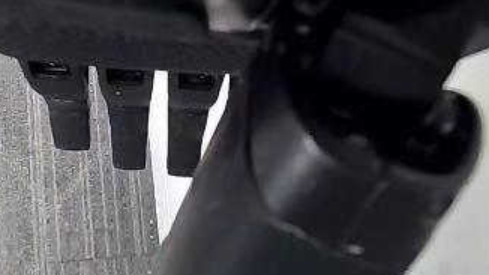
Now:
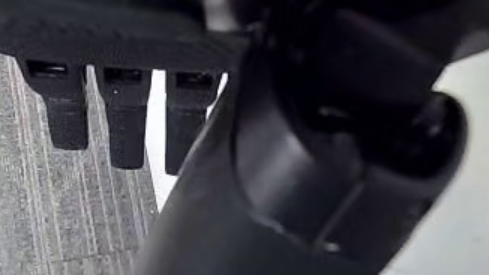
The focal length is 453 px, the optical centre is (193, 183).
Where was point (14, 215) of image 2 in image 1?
[17, 214]
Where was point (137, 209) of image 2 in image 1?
[137, 218]
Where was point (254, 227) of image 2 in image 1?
on the gripper
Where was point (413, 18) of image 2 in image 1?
on the gripper
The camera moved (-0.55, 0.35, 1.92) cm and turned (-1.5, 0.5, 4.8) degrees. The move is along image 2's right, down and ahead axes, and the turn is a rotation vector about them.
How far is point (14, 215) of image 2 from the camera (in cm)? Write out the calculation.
Same point in image 1: (17, 214)
Lens distortion: small
Without the rotation = (17, 214) rotated by (1.5, -0.5, -4.8) degrees = (15, 217)
Parallax in y = 217 - 215 = 2 px, too small to triangulate
Depth by eye ≈ 66.1 cm
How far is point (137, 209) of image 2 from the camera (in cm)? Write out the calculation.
Same point in image 1: (137, 218)
Lens distortion: small
Without the rotation = (137, 218) rotated by (1.5, -0.5, -4.8) degrees = (136, 211)
Parallax in y = 211 - 209 = 2 px, too small to triangulate
Depth by eye ≈ 70.0 cm
